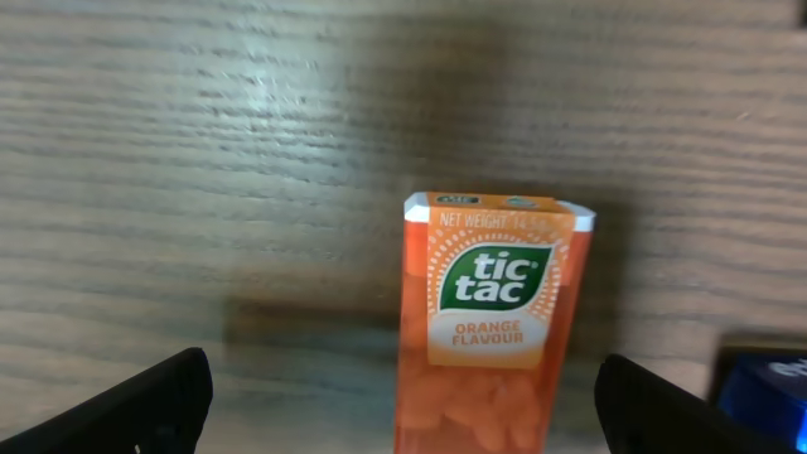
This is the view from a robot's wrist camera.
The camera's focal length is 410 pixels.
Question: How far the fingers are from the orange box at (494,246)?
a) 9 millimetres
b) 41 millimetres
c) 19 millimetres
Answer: b)

